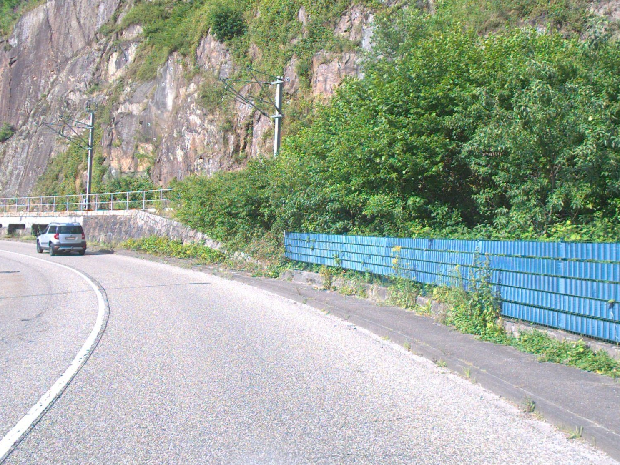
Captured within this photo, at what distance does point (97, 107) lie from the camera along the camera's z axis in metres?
64.5

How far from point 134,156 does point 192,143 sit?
9471 mm

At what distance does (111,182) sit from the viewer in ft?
176

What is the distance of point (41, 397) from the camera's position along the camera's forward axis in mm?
6508

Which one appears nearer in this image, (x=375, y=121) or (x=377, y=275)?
(x=377, y=275)

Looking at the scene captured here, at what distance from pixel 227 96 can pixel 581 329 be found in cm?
4021

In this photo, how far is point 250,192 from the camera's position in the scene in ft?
85.9

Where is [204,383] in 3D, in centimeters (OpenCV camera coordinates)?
(-111, 151, 702)

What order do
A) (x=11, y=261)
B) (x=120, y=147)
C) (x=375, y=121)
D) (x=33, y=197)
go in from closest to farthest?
(x=375, y=121)
(x=11, y=261)
(x=120, y=147)
(x=33, y=197)

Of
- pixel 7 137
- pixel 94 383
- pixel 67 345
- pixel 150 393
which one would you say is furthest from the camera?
pixel 7 137

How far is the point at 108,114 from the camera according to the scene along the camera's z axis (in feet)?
186

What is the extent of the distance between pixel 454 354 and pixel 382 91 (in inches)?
434

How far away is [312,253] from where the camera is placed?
1898cm

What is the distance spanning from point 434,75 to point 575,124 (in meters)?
5.81

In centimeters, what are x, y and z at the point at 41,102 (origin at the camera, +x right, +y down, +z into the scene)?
(-2912, -1343, 7197)

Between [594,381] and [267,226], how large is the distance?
21.0m

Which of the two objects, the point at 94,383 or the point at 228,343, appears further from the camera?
the point at 228,343

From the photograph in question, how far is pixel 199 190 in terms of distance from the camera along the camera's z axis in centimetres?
2866

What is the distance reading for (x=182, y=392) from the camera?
22.1 ft

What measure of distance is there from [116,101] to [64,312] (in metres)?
53.8

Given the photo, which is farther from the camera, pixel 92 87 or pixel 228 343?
pixel 92 87

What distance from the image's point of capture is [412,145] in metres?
16.6

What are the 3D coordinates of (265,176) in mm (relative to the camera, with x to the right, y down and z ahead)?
(-1661, -1993, 25193)
